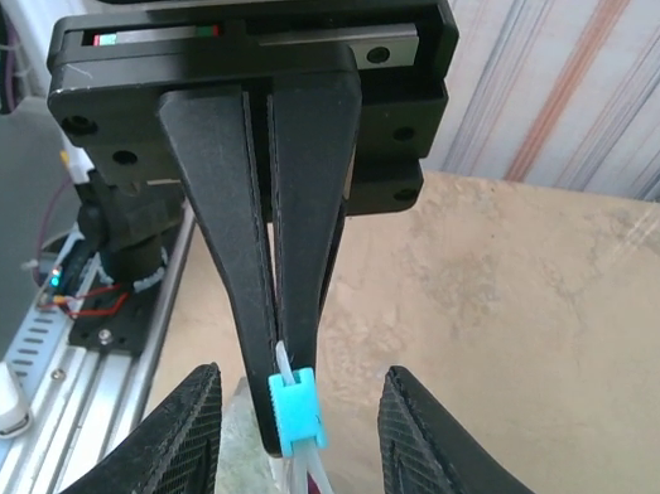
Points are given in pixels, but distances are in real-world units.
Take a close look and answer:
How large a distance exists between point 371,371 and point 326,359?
46 mm

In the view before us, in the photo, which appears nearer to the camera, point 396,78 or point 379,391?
point 396,78

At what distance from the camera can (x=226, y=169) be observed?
0.104 metres

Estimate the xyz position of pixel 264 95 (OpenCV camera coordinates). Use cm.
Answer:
(-1.5, -3.4, 11.0)

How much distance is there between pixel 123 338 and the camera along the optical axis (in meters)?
0.463

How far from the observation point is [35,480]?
14.87 inches

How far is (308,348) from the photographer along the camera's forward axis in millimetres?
103

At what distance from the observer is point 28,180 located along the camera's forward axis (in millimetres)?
584

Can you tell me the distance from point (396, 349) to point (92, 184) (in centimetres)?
33.0

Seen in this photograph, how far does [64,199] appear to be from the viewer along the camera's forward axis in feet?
1.883

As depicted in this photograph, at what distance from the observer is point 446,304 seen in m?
0.570

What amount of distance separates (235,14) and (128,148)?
0.044m

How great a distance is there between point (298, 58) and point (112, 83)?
0.042 metres

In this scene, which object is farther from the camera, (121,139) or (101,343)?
(101,343)

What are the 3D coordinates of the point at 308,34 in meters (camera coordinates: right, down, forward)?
(-0.005, -0.050, 0.115)

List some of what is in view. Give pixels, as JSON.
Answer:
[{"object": "zipper", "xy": [306, 478]}]

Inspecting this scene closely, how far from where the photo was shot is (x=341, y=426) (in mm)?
453

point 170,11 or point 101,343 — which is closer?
point 170,11
